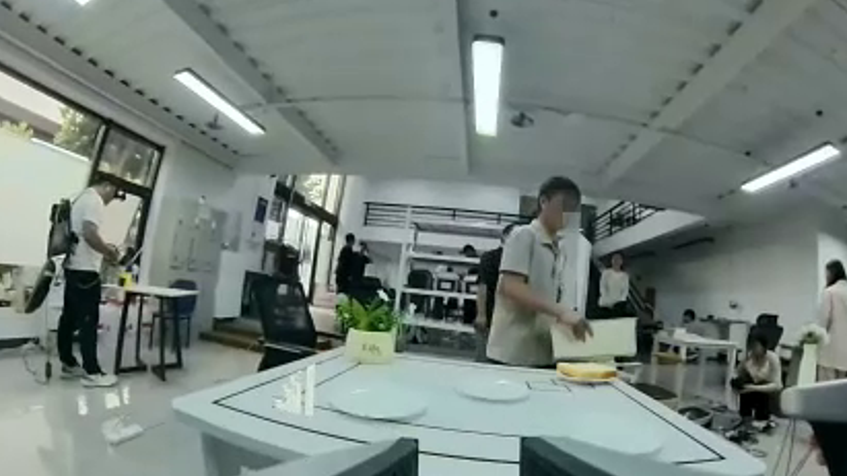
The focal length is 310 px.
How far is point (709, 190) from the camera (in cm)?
367.6
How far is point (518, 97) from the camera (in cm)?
263.9
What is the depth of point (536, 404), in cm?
54.3
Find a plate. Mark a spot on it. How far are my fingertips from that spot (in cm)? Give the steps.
Where the fingertips would meet: pixel (488, 428), depth ~ 11.0 cm
Plate: pixel (367, 402), depth ~ 45.2 cm
Ahead = object depth - fingertip depth = 45.2 - 11.0 = 34.2 cm
Right of the fingertips ~ -16.1 cm
Down from the fingertips ~ 12.8 cm
Distance = sqrt(ahead**2 + right**2 + down**2) = sqrt(34.2**2 + (-16.1)**2 + 12.8**2) = 39.9 cm
